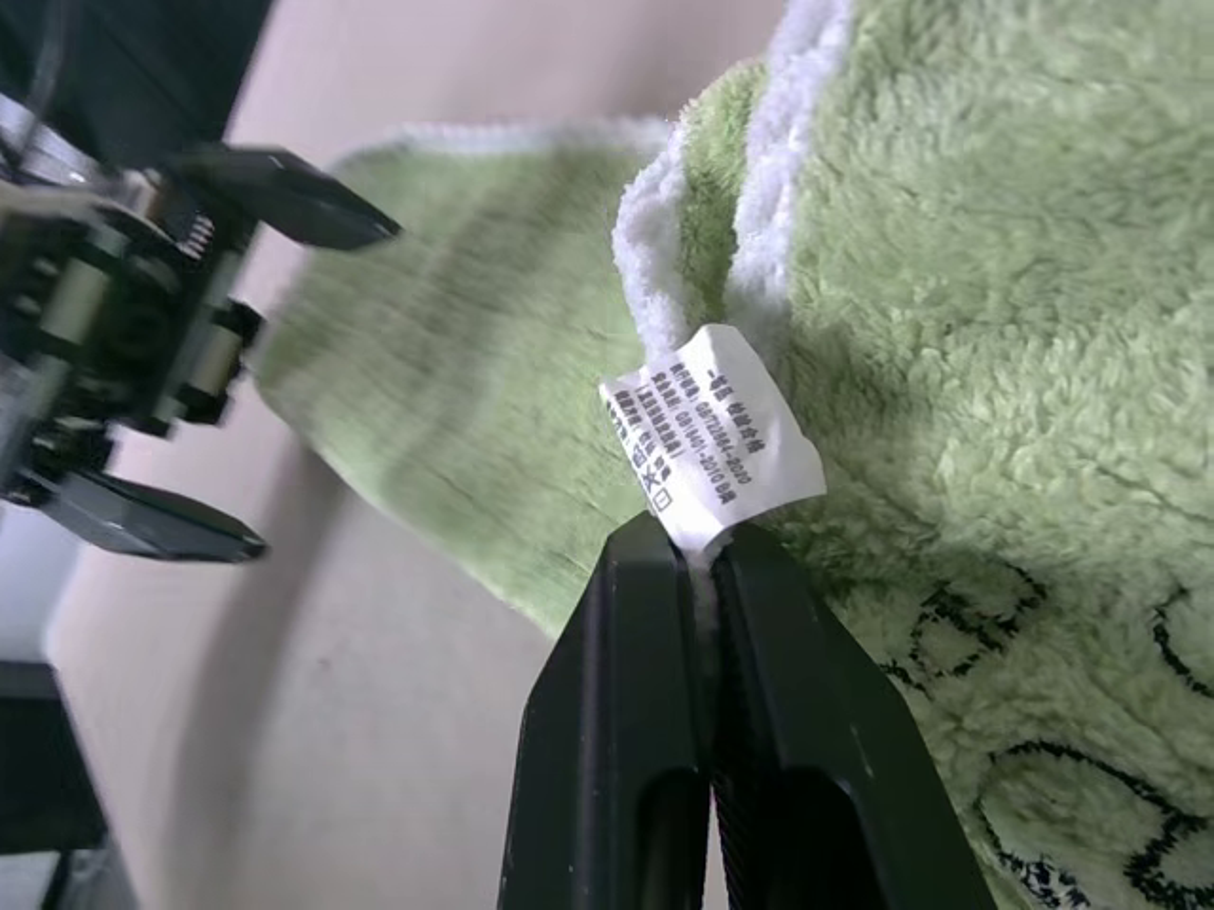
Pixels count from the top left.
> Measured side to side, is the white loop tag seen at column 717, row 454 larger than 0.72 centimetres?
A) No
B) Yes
B)
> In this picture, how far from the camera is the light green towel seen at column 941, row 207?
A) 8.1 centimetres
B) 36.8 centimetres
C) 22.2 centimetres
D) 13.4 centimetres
A)
